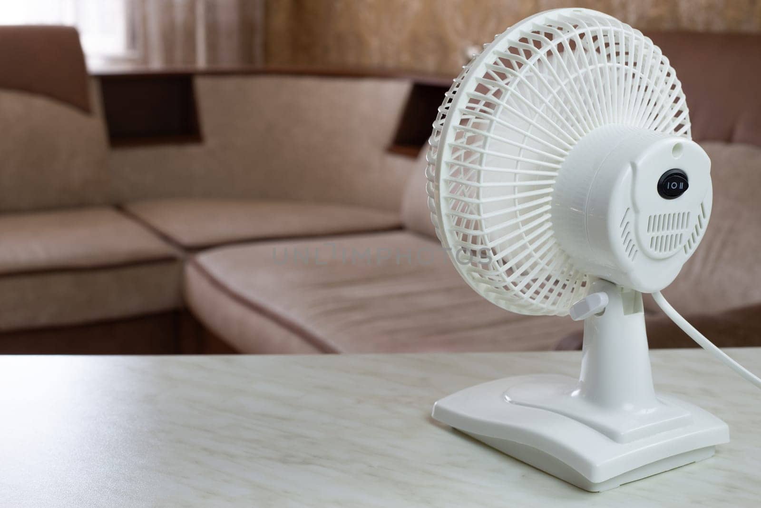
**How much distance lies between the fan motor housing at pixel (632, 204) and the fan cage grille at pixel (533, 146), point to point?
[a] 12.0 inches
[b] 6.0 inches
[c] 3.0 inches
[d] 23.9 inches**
c

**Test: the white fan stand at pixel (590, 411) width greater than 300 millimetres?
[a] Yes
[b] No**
b

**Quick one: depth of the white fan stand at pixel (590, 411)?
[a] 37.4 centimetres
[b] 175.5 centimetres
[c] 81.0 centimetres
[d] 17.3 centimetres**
c

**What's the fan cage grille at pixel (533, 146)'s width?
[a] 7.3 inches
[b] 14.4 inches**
a

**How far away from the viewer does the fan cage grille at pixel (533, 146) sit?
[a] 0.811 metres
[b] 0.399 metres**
a

